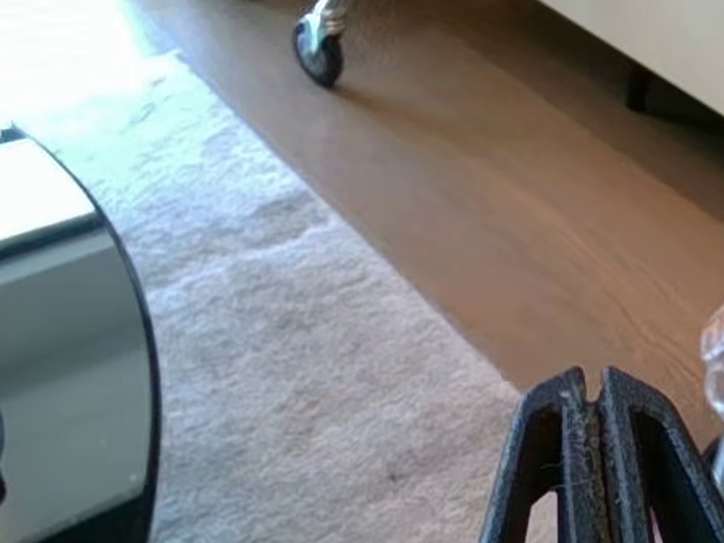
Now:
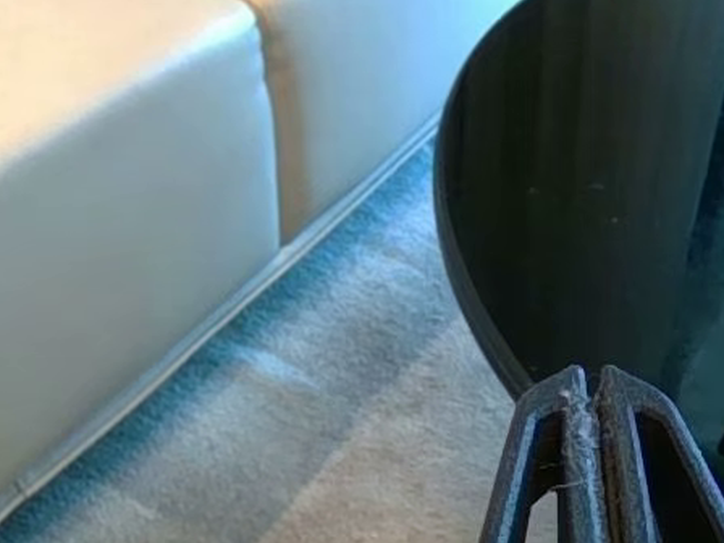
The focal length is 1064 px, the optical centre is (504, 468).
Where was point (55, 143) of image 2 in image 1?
out of view
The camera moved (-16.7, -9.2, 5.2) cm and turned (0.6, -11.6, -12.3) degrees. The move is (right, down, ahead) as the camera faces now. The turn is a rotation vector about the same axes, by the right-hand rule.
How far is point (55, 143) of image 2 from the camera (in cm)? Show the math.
Match in image 1: out of view, so can't triangulate
Depth by eye ≈ 74.8 cm
